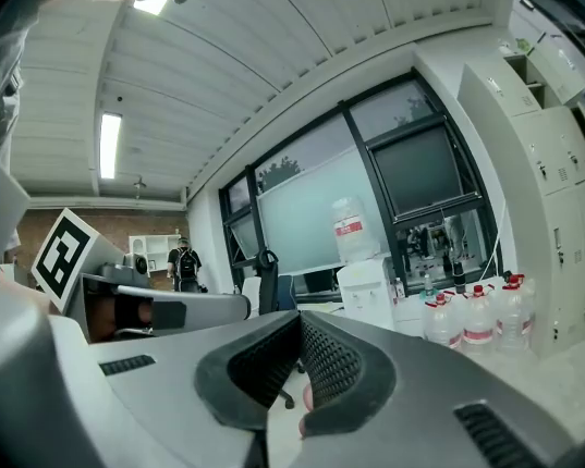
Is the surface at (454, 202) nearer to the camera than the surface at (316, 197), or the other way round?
The surface at (454, 202)

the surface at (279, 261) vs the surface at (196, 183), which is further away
The surface at (196, 183)

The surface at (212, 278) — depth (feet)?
About 9.2 feet

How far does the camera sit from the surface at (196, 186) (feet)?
About 9.8 feet

